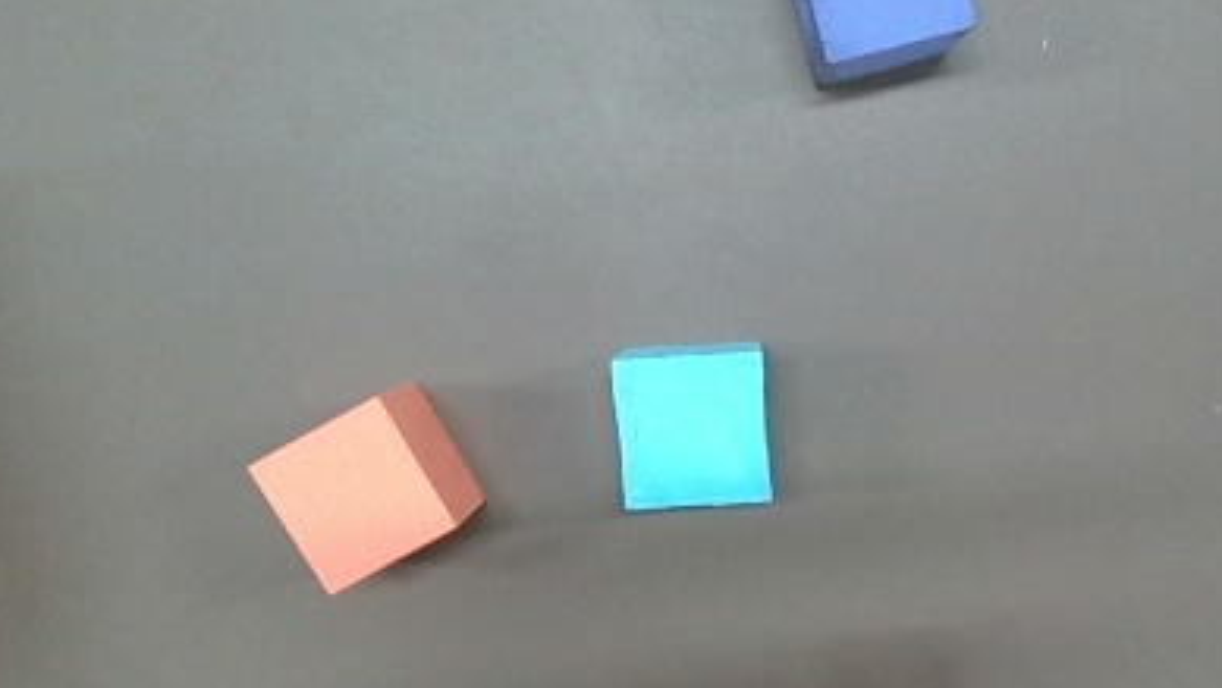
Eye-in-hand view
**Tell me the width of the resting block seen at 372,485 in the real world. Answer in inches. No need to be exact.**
3 inches

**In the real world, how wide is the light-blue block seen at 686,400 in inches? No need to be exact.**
2 inches

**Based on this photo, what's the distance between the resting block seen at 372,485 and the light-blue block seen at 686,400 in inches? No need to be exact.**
5 inches

